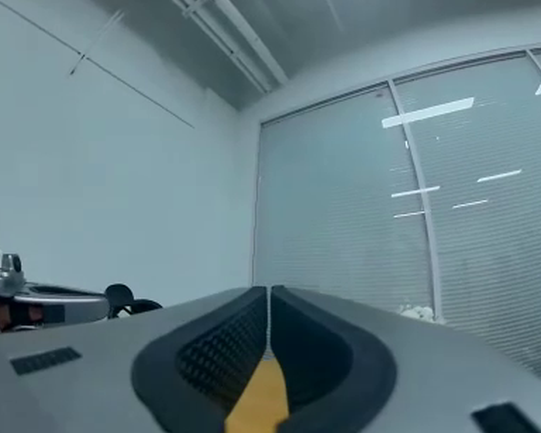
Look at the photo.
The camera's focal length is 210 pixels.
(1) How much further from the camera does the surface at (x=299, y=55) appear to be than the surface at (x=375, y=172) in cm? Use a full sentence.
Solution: The difference in camera distance, the surface at (x=299, y=55) minus the surface at (x=375, y=172), is 49.4 centimetres.
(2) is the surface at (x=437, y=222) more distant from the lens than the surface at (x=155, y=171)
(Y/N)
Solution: N.
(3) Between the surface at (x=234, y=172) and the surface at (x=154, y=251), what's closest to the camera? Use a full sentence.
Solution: In the depth comparison of the surface at (x=234, y=172) and the surface at (x=154, y=251), the closer one is the surface at (x=154, y=251).
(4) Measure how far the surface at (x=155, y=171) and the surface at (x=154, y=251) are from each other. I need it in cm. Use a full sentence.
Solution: The direct distance between the surface at (x=155, y=171) and the surface at (x=154, y=251) works out to 47.4 centimetres.
